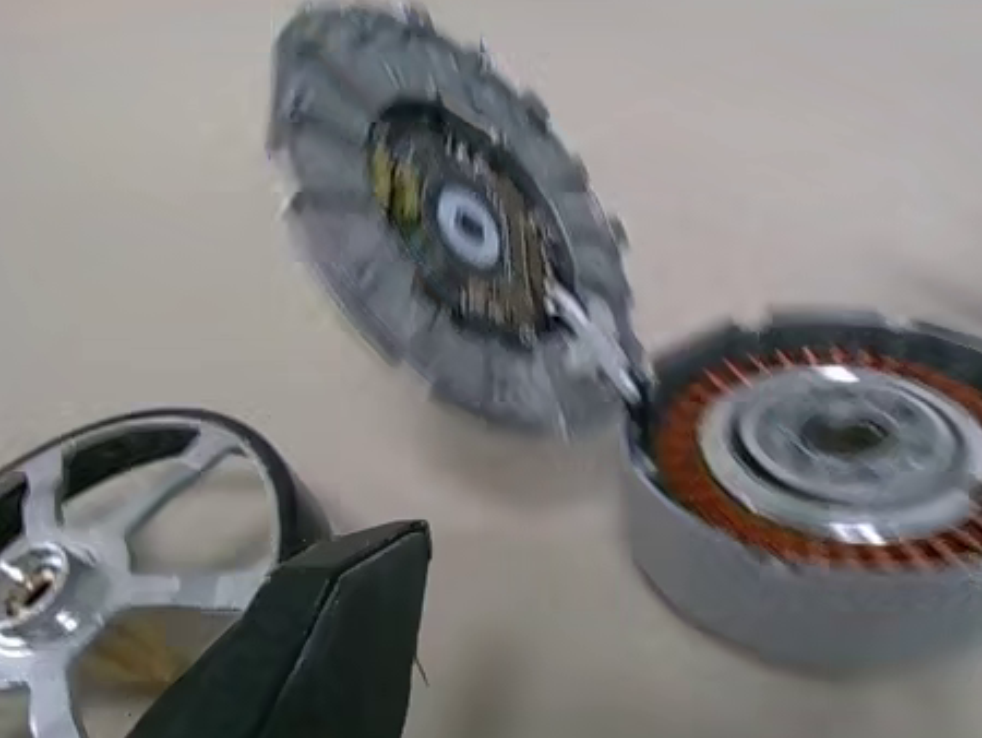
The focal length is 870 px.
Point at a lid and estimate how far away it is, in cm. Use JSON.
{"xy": [452, 228], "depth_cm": 15.2}
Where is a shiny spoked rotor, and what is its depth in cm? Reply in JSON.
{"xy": [25, 584], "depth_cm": 12.7}
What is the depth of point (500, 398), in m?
0.152
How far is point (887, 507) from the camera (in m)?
0.144
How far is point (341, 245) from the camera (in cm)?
13.7
